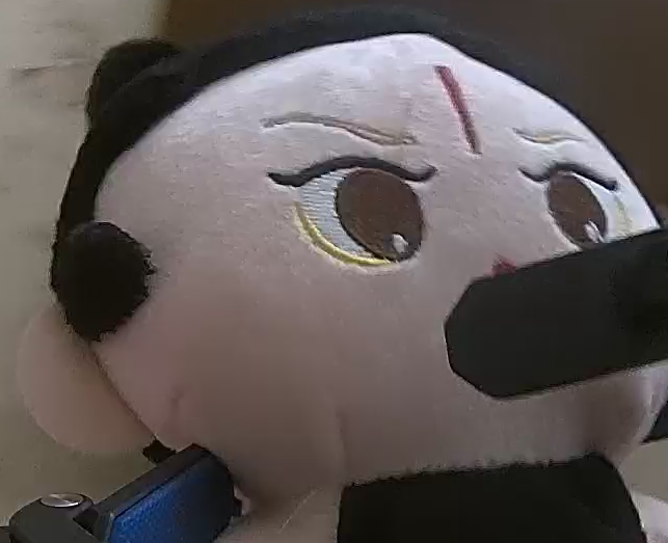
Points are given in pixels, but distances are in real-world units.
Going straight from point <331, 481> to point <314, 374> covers 18 mm.
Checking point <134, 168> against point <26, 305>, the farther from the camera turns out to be point <26, 305>.
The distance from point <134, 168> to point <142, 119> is 12 mm.
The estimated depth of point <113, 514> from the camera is 107 mm.
